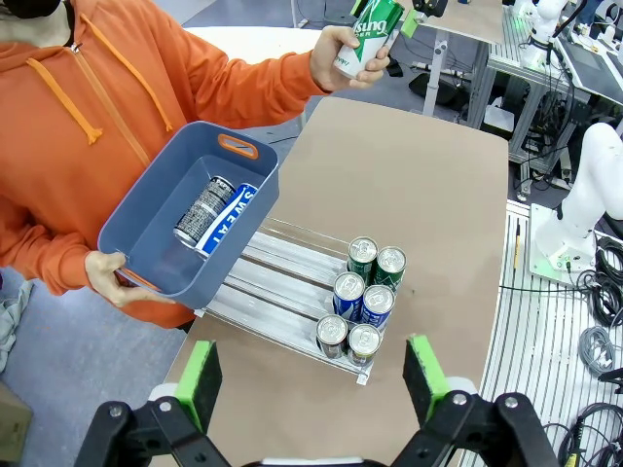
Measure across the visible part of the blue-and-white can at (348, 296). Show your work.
Actual size ~ 4.6 cm
Endpoints: (334, 294), (361, 298)
Size in the image = sqrt((361 - 334)**2 + (298 - 294)**2) = 27 px
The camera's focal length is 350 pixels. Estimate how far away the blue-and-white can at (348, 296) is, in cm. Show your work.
Distance from the camera = focal length * actual size / size in the image = 350 * 4.6 / 27 = 59.6 cm
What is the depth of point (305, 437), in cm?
56.8
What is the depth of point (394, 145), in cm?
93.2
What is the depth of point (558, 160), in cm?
193.6
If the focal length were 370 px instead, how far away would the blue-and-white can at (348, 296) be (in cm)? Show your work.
Distance from the camera = focal length * actual size / size in the image = 370 * 4.6 / 27 = 63.0 cm
